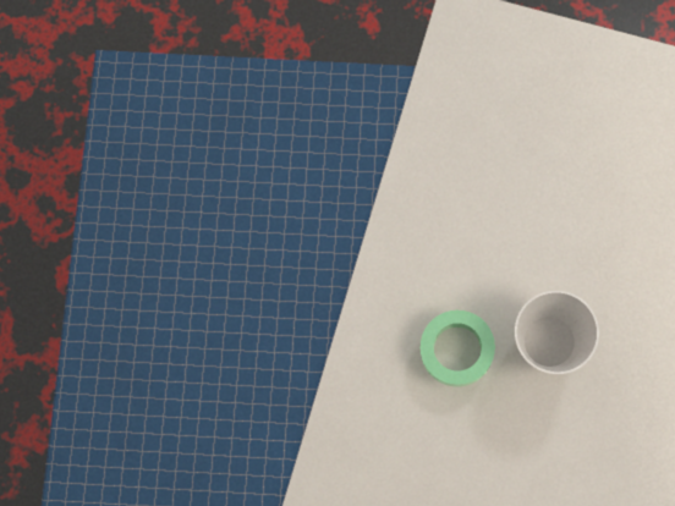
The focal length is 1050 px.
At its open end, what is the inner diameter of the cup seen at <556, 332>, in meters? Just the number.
0.051
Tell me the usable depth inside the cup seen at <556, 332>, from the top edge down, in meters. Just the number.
0.048
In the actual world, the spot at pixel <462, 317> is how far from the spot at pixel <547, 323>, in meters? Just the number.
0.060
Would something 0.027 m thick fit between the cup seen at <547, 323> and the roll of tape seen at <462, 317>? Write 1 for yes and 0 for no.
0
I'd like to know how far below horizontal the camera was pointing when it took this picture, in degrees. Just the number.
76
